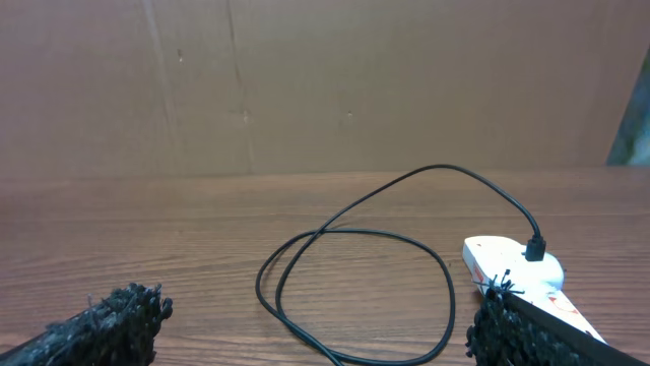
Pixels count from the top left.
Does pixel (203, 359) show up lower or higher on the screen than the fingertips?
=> Lower.
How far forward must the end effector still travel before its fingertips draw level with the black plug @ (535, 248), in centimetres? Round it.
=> Approx. 17 centimetres.
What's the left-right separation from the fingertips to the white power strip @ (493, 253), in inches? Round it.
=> 7 inches to the right.
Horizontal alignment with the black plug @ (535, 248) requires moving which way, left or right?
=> Right.
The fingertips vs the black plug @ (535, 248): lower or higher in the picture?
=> Lower.
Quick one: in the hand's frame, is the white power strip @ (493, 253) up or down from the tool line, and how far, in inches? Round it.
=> 5 inches down.
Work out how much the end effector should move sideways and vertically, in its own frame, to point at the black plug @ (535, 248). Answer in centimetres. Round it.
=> 19 centimetres to the right, 10 centimetres down.
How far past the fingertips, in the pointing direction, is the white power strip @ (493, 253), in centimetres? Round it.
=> Approx. 19 centimetres.
